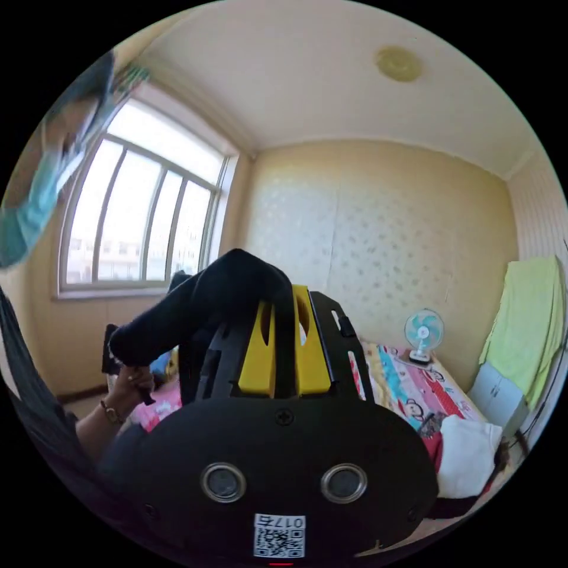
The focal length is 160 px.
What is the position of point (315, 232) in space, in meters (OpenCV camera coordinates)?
(0.350, -0.677, 1.854)

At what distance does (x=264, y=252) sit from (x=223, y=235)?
2.012 feet

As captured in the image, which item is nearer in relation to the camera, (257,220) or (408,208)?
(408,208)

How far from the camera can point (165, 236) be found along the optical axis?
5.098ft

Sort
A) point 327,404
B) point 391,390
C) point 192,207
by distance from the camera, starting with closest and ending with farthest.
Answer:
point 327,404 → point 391,390 → point 192,207

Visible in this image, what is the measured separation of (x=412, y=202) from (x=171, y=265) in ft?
9.38

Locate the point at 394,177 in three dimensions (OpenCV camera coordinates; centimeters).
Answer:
(126.9, -129.4, 139.6)

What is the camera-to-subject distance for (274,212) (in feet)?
6.79

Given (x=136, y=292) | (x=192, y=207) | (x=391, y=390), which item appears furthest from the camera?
(x=192, y=207)

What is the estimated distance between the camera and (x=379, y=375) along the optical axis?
1041mm

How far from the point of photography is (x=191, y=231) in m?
1.87

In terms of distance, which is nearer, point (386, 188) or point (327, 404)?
point (327, 404)

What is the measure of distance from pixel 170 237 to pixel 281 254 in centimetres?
138.3

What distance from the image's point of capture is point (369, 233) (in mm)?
1593

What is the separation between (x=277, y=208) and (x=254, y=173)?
844 mm

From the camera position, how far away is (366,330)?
5.312ft

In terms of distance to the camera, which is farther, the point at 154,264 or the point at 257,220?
the point at 257,220

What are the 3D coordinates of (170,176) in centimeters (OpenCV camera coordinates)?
(-135.5, -133.0, 138.6)

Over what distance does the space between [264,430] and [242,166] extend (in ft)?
9.52

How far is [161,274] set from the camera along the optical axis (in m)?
1.58

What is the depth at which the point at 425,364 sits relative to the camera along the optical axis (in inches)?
42.35

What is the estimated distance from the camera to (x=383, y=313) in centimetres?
154.8

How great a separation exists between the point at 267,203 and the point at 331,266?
126.2 centimetres
